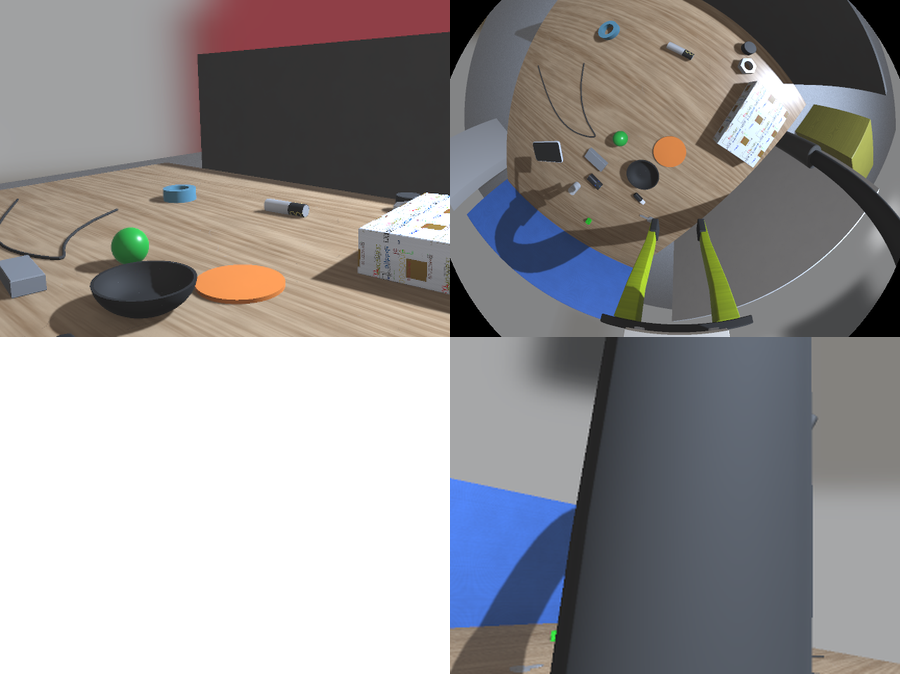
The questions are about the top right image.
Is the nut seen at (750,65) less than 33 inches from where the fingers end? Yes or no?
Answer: Yes.
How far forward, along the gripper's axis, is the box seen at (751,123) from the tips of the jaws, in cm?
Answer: 23.0 centimeters.
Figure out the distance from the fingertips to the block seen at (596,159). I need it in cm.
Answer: 35.0 centimeters.
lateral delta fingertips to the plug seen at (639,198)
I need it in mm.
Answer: 118 millimeters left.
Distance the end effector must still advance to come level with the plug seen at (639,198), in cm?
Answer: 26.5 centimeters.
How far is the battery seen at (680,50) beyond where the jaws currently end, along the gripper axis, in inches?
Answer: 10.1 inches.
